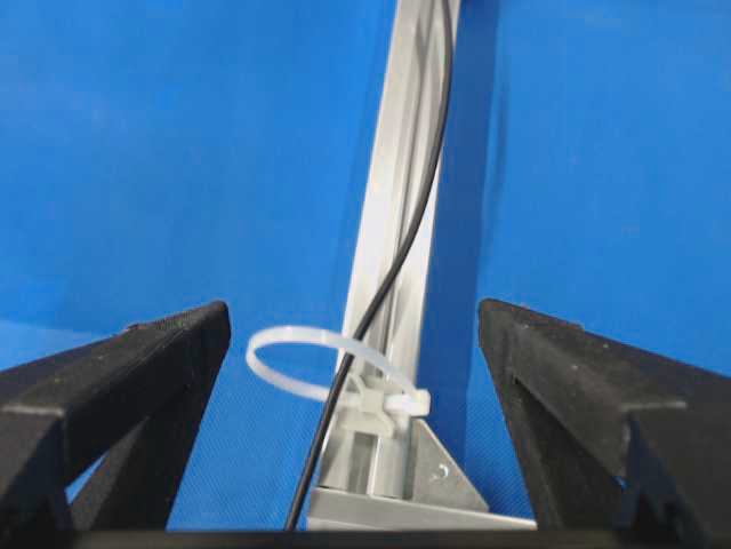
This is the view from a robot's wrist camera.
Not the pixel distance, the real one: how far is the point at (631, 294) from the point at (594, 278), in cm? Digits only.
1.6
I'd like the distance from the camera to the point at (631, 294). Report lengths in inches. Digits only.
12.2
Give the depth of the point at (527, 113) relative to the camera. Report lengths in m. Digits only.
0.355
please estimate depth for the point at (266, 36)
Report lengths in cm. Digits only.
37.2
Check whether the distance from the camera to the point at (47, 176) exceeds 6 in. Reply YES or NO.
YES.
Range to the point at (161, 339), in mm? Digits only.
123
